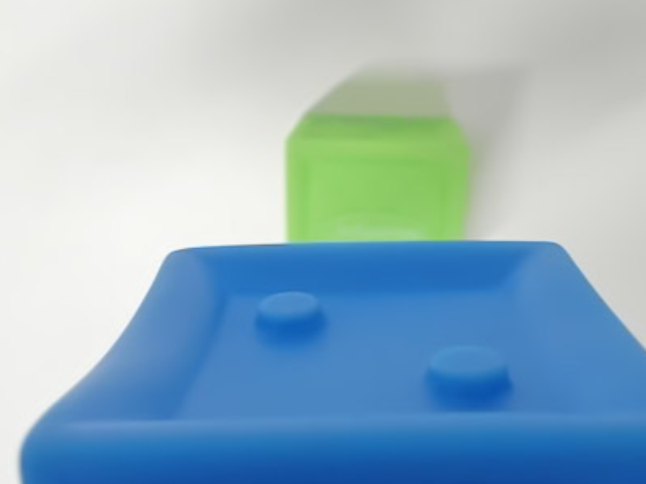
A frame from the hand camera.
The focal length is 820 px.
> Find the distance between the spot at column 209, row 224 and the camera. (Unit: centimeters)
30.7
> Does the camera see the spot at column 570, row 175 at a greater distance than the spot at column 36, row 390? (yes/no)
No.
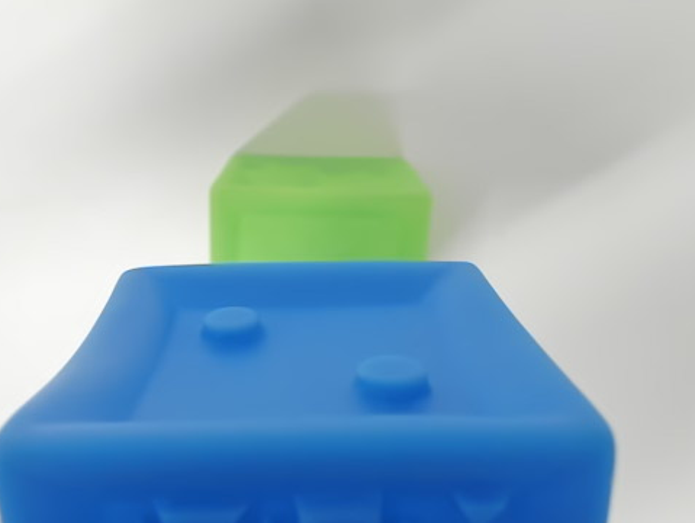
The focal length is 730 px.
> Find the distance between the spot at column 350, row 183 and the camera. (Unit: centimeters)
20.3
> Does the camera see the spot at column 196, row 484 at a greater distance than the spot at column 658, row 496? (yes/no)
No.
